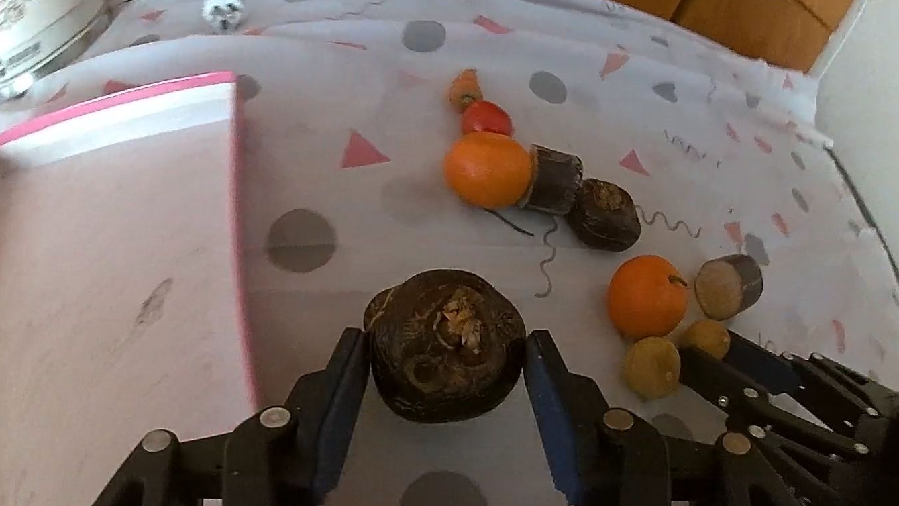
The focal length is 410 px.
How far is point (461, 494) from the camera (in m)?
0.122
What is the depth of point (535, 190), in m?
0.194
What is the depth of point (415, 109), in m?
0.238
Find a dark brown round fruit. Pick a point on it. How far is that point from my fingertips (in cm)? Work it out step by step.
Where the fingertips would meet: pixel (443, 336), depth ≈ 13.1 cm
Dark brown round fruit: pixel (446, 335), depth ≈ 10.5 cm
Forward = object depth - fingertip depth = 10.5 - 13.1 = -2.6 cm
Right of the fingertips ≈ 0.1 cm
Down from the fingertips ≈ -0.7 cm
Total distance = sqrt(forward^2 + right^2 + down^2) = sqrt((-2.6)^2 + 0.1^2 + (-0.7)^2) = 2.7 cm
